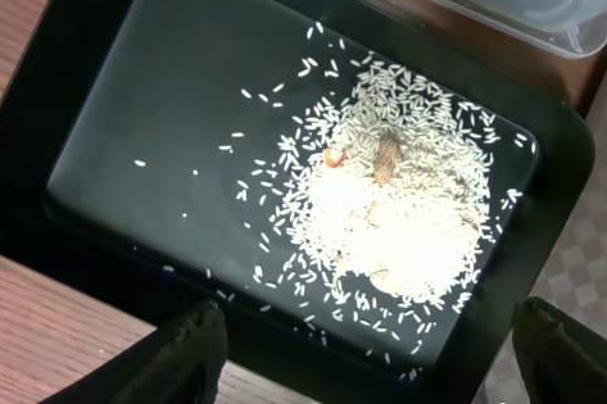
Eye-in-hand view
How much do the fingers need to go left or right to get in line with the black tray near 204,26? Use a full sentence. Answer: The left/right displacement of the black tray near 204,26 relative to the tool tip is 0.090 metres to the left.
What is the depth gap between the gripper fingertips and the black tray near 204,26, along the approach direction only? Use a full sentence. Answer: Along the tool axis, the black tray near 204,26 sits beyond the tool tip by 0.175 metres.
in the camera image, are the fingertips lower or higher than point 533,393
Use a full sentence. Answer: The fingertips are higher in the camera image.
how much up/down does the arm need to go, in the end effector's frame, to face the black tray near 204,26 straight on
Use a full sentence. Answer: The up/down offset of the black tray near 204,26 from the tool axis, in the end effector's frame, is 0.044 metres up.
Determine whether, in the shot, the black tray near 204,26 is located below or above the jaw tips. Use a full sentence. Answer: In the shot, the black tray near 204,26 is above the jaw tips.
